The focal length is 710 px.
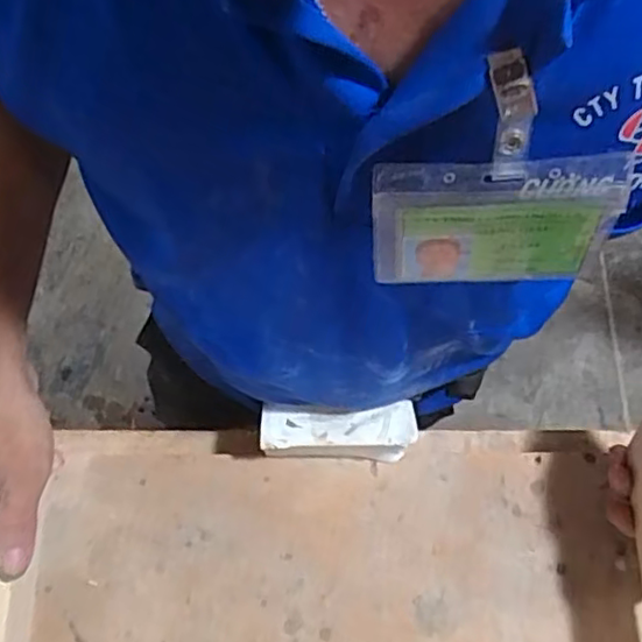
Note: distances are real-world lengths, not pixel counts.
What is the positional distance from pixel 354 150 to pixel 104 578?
1.443 ft

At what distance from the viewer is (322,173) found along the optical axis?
0.29 metres

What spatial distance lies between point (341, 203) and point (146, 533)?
38.5cm

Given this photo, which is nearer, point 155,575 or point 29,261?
point 29,261

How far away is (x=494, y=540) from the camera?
57.6cm

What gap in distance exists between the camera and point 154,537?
575 mm

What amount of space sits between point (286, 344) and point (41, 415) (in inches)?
6.98

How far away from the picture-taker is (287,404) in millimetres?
561

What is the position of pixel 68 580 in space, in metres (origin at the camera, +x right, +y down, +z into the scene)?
(-0.200, 0.206, 0.565)

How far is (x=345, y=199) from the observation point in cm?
29.7

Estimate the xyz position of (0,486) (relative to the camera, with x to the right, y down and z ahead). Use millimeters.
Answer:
(-209, 108, 466)

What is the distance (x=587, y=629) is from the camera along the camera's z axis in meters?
0.56

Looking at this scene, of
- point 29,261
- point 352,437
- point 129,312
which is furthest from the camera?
point 129,312

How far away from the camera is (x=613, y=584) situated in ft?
1.85

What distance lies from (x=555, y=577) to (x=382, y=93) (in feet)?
1.49

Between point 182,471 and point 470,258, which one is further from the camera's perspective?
point 182,471

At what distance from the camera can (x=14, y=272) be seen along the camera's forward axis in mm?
478

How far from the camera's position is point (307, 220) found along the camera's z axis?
320 millimetres

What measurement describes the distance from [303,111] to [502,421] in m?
1.31

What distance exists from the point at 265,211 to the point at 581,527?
1.360ft

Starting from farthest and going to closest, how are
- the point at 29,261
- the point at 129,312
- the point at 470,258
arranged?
the point at 129,312
the point at 29,261
the point at 470,258

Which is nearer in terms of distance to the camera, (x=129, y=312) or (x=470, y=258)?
(x=470, y=258)

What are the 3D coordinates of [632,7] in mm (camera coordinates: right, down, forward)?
(102, -103, 232)
